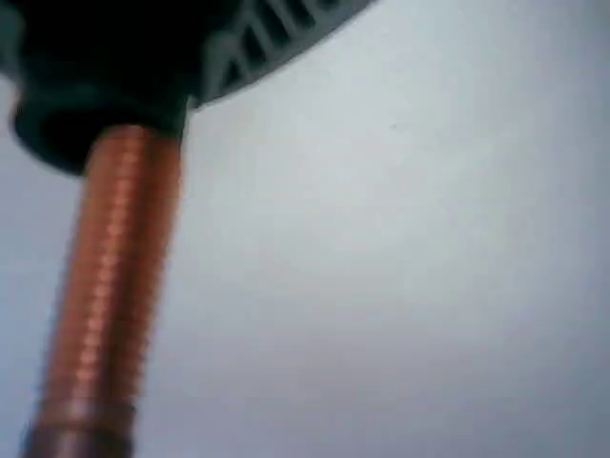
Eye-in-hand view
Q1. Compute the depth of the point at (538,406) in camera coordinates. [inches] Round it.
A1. The depth of the point at (538,406) is 8 inches.

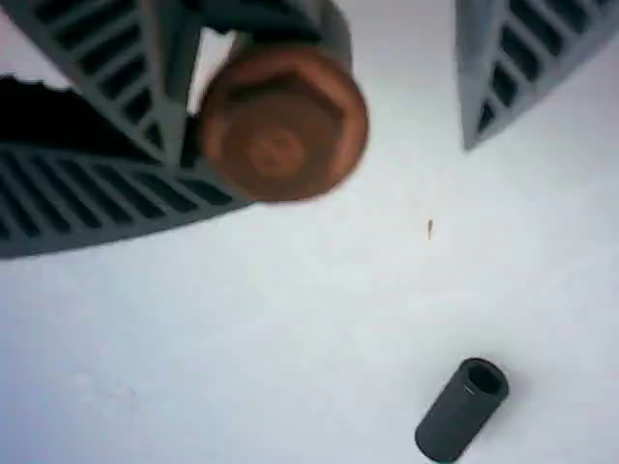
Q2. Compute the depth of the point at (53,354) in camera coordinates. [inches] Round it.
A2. The depth of the point at (53,354) is 9 inches.

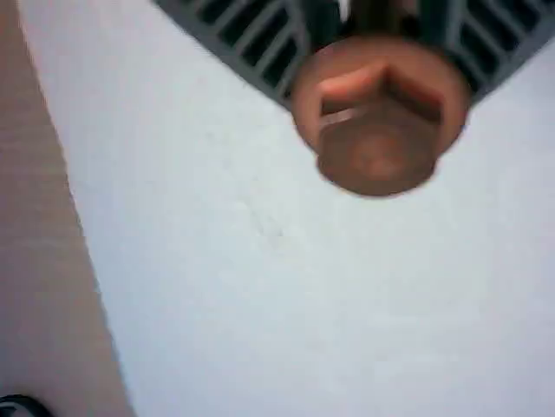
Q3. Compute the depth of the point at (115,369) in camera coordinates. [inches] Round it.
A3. The depth of the point at (115,369) is 8 inches.

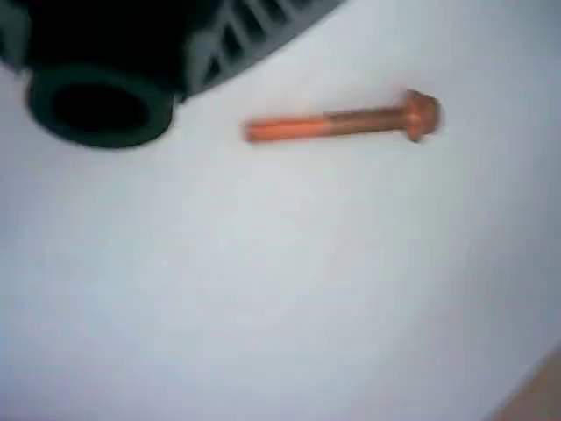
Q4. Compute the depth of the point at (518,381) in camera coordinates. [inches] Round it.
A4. The depth of the point at (518,381) is 9 inches.

